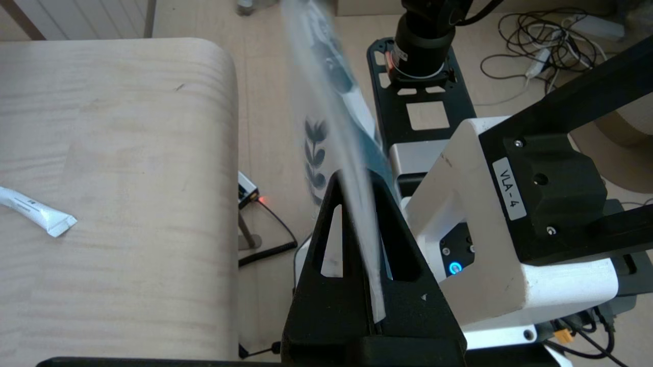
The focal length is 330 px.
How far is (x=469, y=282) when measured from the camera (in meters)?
0.26

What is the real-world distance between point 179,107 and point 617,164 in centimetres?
157.2

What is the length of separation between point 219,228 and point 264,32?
140.7cm

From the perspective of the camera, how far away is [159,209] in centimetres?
27.2

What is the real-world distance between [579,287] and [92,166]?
1.210 ft

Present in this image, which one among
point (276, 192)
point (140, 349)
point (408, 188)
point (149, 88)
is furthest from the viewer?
point (276, 192)

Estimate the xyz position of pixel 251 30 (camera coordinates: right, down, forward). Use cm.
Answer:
(-34.7, -70.4, 149.0)

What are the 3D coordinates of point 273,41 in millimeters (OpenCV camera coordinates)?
(-239, -632, 1444)

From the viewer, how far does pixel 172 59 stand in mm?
350

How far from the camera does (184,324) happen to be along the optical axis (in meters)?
0.24

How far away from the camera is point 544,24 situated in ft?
5.25

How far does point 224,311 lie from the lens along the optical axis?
0.848ft

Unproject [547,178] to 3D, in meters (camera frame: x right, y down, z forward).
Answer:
(0.130, -0.005, 0.199)

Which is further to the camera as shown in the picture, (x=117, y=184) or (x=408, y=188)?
(x=408, y=188)

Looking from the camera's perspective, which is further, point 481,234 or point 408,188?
point 408,188

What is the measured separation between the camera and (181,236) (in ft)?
0.87

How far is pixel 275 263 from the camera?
1.02 m

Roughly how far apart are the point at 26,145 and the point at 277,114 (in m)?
1.00

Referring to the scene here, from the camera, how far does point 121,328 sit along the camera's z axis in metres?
0.23

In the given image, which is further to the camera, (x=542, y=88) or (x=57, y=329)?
(x=542, y=88)

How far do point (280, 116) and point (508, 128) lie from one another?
1100 mm

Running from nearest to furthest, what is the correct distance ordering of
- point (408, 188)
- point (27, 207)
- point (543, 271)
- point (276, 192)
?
point (543, 271)
point (27, 207)
point (408, 188)
point (276, 192)

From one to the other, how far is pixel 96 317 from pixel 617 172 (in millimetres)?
1633
